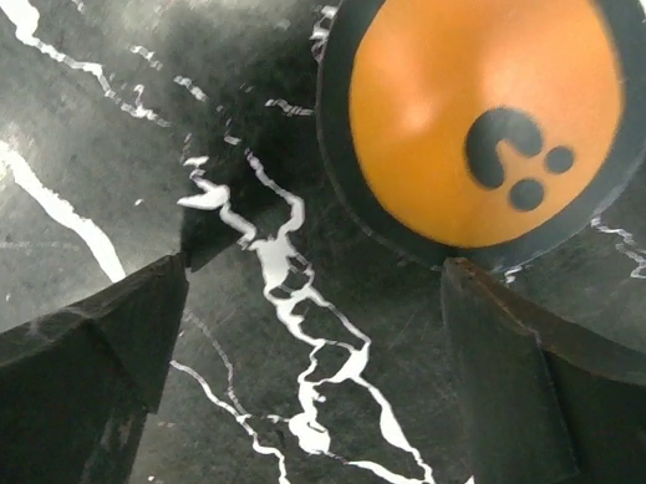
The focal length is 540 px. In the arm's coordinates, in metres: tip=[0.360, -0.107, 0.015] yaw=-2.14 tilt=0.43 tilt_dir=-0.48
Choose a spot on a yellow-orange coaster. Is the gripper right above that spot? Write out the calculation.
Yellow-orange coaster: pixel (489, 74)
Where the gripper would land: (311, 258)
Gap right in the image ≈ 0.044 m
Gap up in the image ≈ 0.054 m
Image right, in the arm's axes = (cos(yaw), sin(yaw)) = (cos(-2.14), sin(-2.14)) = (-0.539, -0.842)
Image up, in the arm's axes = (-sin(yaw), cos(yaw)) = (0.842, -0.539)
Move = gap right * image right + gap up * image up = 0.044 * (-0.539, -0.842) + 0.054 * (0.842, -0.539) = (0.022, -0.066) m
Target = tip + move = (0.360, -0.107) + (0.022, -0.066) = (0.382, -0.173) m
Length of the move = sqrt(0.022^2 + (-0.066)^2) = 0.070 m
Lined up (within 0.02 m)? 0.070 >= 0.02, so no
